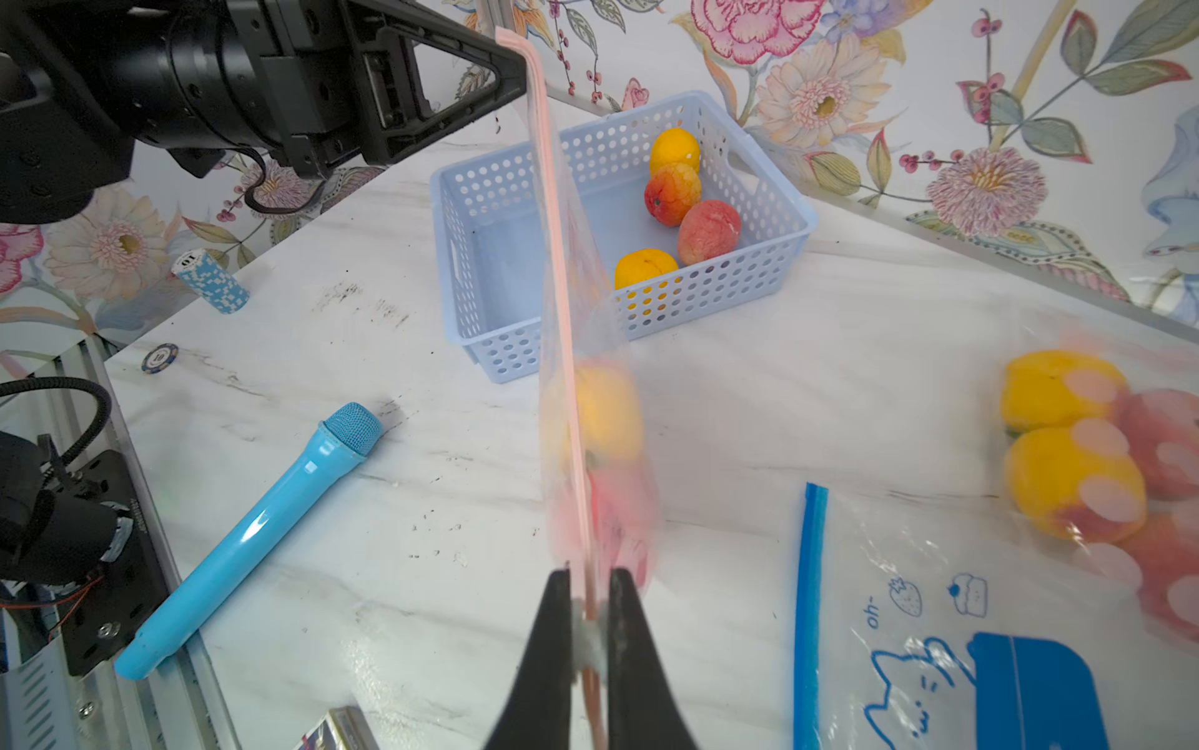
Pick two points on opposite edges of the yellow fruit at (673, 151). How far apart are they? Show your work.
Actual span ≈ 5.6 cm
Edge pixels: (651, 153), (699, 149)
Span in pixels = √((699 − 651)² + (153 − 149)²) = 48 px
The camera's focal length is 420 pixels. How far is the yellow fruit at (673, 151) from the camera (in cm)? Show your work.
Distance = focal length × actual span ÷ span in pixels = 420 × 5.6 ÷ 48 = 49.0 cm
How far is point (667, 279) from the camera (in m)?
0.358
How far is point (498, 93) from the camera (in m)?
0.203
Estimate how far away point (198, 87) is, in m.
0.186
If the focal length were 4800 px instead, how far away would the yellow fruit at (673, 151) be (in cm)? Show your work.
Distance = focal length × actual span ÷ span in pixels = 4800 × 5.6 ÷ 48 = 560.0 cm
